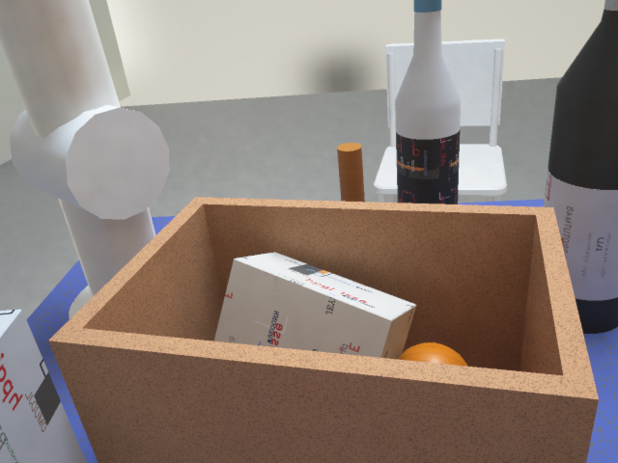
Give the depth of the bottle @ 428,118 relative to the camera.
about 62.4 cm

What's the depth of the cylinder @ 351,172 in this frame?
about 59.6 cm

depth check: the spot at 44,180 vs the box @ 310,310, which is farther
the spot at 44,180

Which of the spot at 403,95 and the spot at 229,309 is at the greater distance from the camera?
the spot at 403,95

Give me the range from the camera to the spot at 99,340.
about 33.2 cm

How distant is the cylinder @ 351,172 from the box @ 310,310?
about 22.8 cm

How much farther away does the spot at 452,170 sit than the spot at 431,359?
about 26.1 cm

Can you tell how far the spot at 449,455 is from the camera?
about 29.6 cm

